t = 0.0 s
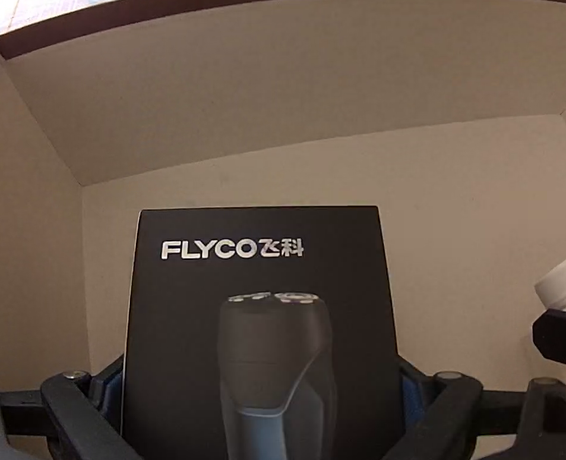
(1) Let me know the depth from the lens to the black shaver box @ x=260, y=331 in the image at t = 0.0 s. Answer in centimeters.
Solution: 11.8
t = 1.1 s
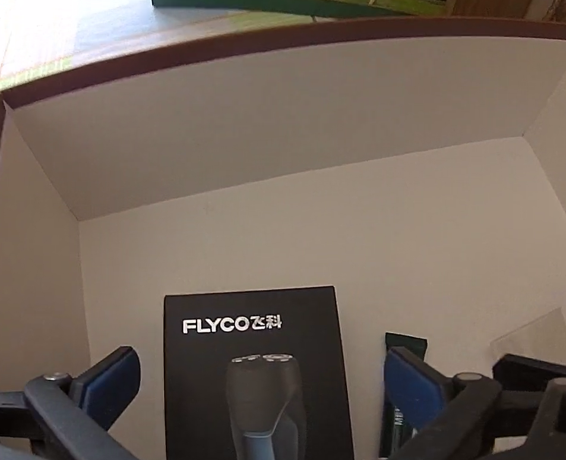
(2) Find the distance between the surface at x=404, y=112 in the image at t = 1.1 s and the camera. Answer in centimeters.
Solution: 25.7
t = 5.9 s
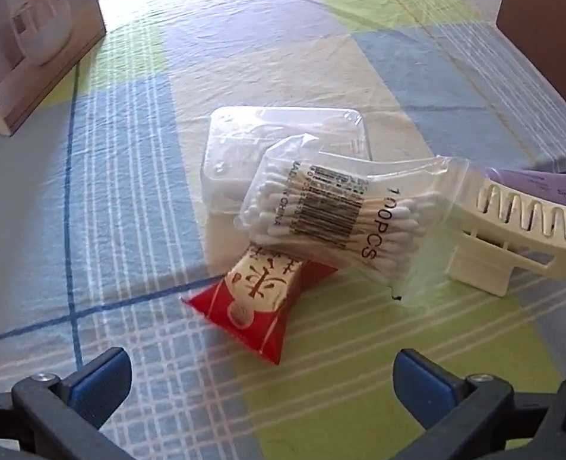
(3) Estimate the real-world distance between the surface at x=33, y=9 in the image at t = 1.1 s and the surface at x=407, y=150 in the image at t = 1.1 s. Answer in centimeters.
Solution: 41.5
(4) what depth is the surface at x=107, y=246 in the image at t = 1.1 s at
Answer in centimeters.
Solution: 25.5
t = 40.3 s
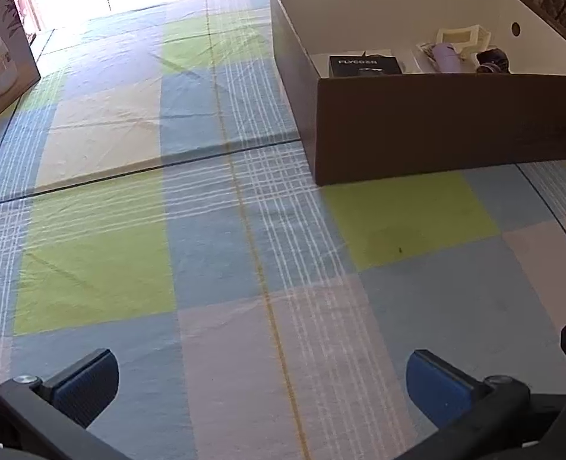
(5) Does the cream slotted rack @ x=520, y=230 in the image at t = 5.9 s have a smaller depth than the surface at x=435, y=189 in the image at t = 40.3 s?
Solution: Yes.
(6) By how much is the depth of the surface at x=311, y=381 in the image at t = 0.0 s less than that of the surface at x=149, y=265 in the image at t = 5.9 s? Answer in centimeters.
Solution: 10.5
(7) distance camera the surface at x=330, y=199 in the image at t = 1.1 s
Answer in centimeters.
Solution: 27.9
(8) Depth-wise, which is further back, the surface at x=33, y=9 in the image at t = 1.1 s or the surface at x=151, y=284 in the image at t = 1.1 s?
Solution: surface at x=33, y=9 in the image at t = 1.1 s
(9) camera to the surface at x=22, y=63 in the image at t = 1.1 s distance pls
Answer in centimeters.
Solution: 34.1
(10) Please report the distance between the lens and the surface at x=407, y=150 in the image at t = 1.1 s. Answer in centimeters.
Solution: 29.6
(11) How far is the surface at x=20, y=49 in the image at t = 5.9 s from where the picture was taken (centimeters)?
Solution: 24.9
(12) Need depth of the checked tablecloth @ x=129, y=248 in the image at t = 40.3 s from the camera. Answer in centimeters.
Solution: 37.9
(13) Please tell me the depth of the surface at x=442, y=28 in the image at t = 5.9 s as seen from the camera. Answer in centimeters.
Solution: 34.4
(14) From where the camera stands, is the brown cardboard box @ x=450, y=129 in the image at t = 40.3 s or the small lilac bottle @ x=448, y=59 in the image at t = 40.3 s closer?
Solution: brown cardboard box
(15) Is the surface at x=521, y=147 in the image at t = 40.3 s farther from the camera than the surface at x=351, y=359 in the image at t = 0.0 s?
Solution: Yes.
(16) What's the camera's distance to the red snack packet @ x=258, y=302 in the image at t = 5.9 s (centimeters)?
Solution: 18.3
